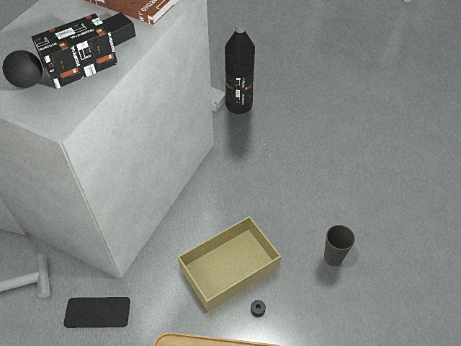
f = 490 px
(1) Distance of the ball @ (22, 68) from the lens (cm)?
Solution: 85.3 cm
(2) Looking from the camera, how much further away is the phone @ (97, 312) than the box @ (75, 50) (cm)?
Solution: 32.5 cm
(3) So how far away from us is pixel (137, 145) in this picture (cm)?
Solution: 106.7 cm
(4) From the camera, how far is pixel (238, 84) (cm)?
Solution: 148.7 cm
(5) distance camera pixel (351, 234)
Give it in cm.
Solution: 121.0 cm
